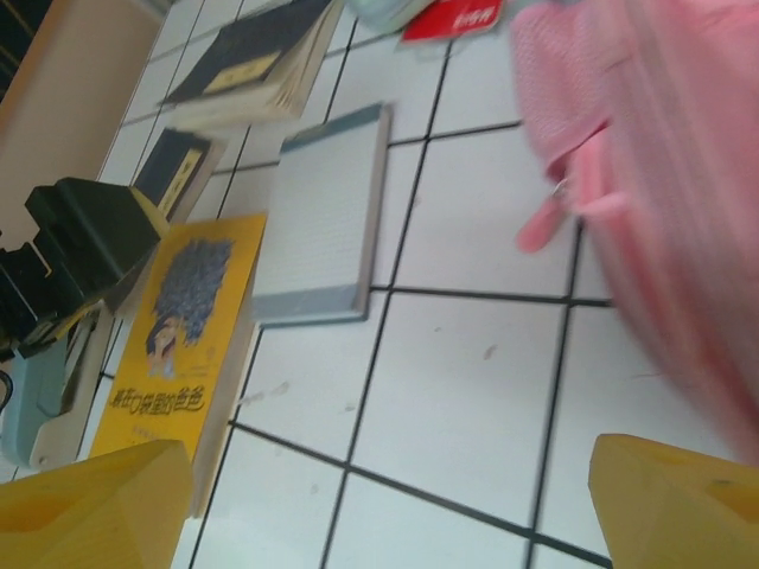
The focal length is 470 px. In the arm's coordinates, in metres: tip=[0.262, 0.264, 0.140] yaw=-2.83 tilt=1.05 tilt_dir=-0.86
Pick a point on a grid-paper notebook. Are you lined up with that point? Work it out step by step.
Grid-paper notebook: pixel (317, 248)
Going straight down, the gripper lands at: (566, 489)
Gap right in the image: about -0.127 m
Gap up in the image: about 0.150 m
Image right, in the arm's axes = (cos(yaw), sin(yaw)) = (cos(-2.83), sin(-2.83)) = (-0.952, -0.307)
Image up, in the arm's axes = (-sin(yaw), cos(yaw)) = (0.307, -0.952)
Move = gap right * image right + gap up * image up = -0.127 * (-0.952, -0.307) + 0.150 * (0.307, -0.952) = (0.167, -0.104) m
Target = tip + move = (0.262, 0.264) + (0.167, -0.104) = (0.429, 0.160) m
Distance to move = sqrt(0.167^2 + (-0.104)^2) = 0.197 m
Lined up (within 0.02 m)? 0.197 >= 0.02, so no
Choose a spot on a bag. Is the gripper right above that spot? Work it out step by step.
Bag: pixel (638, 89)
Going straight down, the gripper lands at: (566, 489)
Gap right in the image: about 0.065 m
Gap up in the image: about 0.119 m
Image right, in the arm's axes = (cos(yaw), sin(yaw)) = (cos(-2.83), sin(-2.83)) = (-0.952, -0.307)
Image up, in the arm's axes = (-sin(yaw), cos(yaw)) = (0.307, -0.952)
Move = gap right * image right + gap up * image up = 0.065 * (-0.952, -0.307) + 0.119 * (0.307, -0.952) = (-0.025, -0.133) m
Target = tip + move = (0.262, 0.264) + (-0.025, -0.133) = (0.237, 0.131) m
Distance to move = sqrt((-0.025)^2 + (-0.133)^2) = 0.135 m
Lined up (within 0.02 m)? 0.135 >= 0.02, so no
